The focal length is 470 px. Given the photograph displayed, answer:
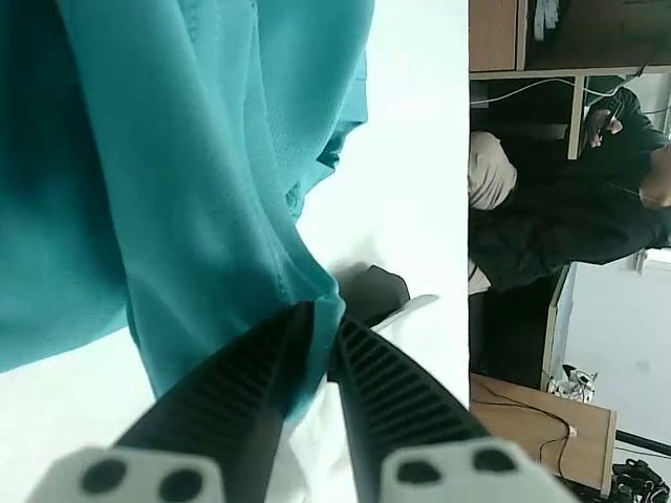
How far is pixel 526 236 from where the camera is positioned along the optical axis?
142.7 centimetres

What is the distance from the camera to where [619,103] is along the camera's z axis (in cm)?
138.5

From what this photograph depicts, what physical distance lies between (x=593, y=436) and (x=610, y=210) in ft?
2.245

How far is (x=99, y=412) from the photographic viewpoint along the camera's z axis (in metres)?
0.149

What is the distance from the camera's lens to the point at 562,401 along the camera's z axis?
1.533m

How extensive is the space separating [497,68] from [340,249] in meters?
0.902

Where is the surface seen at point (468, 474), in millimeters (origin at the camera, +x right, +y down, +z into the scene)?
(19, 34, 73)

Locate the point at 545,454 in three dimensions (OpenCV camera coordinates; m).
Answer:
(0.622, 0.629, 1.476)

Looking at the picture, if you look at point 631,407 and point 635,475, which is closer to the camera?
point 635,475

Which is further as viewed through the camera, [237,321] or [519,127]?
[519,127]

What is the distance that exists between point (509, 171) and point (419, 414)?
1.431m

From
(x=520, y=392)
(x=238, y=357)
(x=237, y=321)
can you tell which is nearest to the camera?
(x=238, y=357)

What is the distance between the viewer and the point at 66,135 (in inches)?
4.93

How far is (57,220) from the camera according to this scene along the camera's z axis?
0.126 metres

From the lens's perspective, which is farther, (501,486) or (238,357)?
(238,357)

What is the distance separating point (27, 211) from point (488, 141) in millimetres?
1358

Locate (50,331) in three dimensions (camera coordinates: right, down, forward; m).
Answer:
(-0.080, 0.022, 0.129)

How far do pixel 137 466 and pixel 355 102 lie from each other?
19.8 cm

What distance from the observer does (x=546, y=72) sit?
1.026 meters

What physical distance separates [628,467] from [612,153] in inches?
36.48

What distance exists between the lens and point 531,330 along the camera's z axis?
1684mm

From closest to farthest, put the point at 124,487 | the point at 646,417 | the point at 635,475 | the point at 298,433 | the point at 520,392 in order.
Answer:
the point at 124,487, the point at 298,433, the point at 635,475, the point at 520,392, the point at 646,417

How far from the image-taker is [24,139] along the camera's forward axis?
11.9cm
